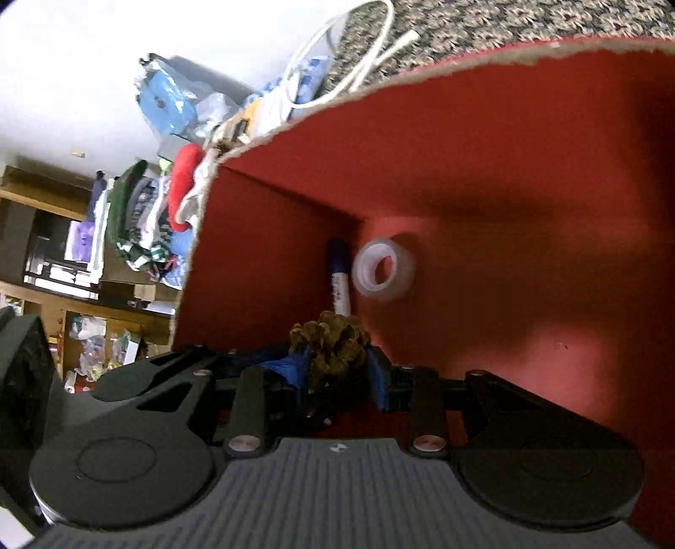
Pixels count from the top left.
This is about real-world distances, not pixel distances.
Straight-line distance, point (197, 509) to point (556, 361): 0.179 m.
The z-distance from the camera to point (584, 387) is 0.126 m.
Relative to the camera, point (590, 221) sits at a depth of 0.139 m.
